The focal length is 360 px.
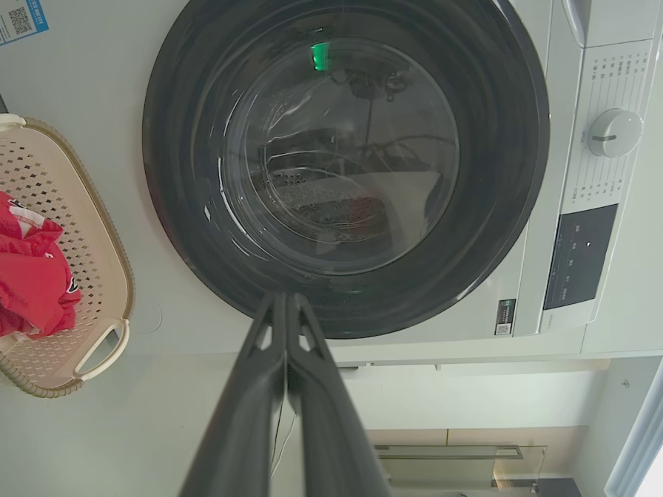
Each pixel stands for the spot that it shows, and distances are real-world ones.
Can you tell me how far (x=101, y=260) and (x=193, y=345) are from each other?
210mm

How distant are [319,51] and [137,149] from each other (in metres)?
0.26

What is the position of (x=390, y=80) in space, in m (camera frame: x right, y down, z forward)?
(0.071, -0.201, 0.440)

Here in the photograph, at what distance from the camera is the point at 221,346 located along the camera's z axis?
1.929 feet

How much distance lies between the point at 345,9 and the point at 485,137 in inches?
8.04

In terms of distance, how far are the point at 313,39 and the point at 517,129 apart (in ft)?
0.78

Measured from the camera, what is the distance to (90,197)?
434 millimetres

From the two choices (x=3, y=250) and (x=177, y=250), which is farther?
(x=177, y=250)

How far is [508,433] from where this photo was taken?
3301mm

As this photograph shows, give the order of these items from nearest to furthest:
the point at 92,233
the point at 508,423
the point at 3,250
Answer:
the point at 3,250 < the point at 92,233 < the point at 508,423

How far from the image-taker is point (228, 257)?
469 millimetres

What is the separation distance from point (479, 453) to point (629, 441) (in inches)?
47.53

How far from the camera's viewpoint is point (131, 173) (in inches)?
17.99

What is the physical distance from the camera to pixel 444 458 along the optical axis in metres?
3.53

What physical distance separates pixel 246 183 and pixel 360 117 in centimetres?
17.4

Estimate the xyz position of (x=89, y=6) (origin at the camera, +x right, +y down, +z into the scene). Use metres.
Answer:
(-0.275, -0.278, 0.372)

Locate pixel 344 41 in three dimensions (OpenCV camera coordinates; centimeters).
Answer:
(1.5, -23.5, 40.9)

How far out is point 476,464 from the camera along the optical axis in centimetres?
350.0

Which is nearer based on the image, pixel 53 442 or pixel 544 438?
pixel 53 442

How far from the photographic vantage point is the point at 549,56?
0.35 meters

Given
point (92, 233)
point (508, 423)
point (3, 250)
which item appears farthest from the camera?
point (508, 423)

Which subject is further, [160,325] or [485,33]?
[160,325]

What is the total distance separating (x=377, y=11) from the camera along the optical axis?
0.38 metres
